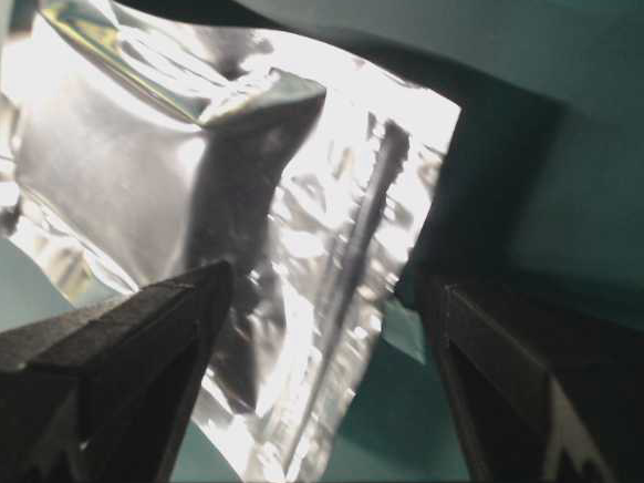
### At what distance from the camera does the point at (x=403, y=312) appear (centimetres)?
Somewhere near 17.4 centimetres.

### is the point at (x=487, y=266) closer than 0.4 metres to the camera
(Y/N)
Y

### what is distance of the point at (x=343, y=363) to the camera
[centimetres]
The camera is 18.4 centimetres from the point at (x=343, y=363).

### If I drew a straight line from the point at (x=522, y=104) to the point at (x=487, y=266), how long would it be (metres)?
Approximately 0.035 metres.

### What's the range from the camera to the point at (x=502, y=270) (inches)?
Approximately 6.0 inches.

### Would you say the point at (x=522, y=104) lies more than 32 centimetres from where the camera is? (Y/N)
N

